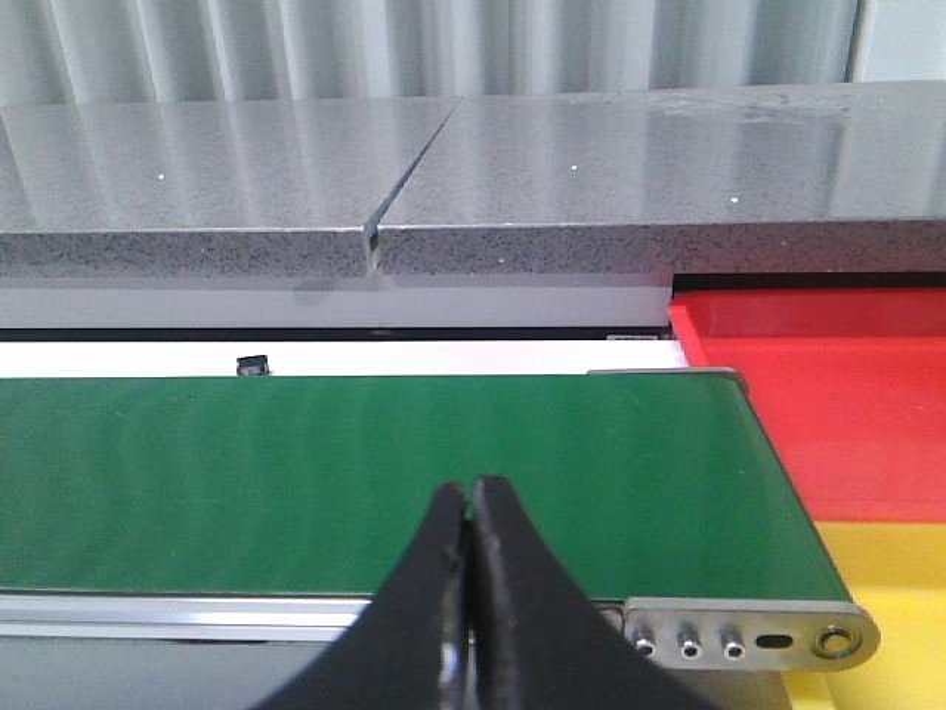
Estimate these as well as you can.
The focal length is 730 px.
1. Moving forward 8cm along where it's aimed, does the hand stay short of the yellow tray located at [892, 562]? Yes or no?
Yes
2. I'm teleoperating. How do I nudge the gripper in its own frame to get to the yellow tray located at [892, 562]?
Right: 18.3cm / down: 13.6cm / forward: 17.3cm
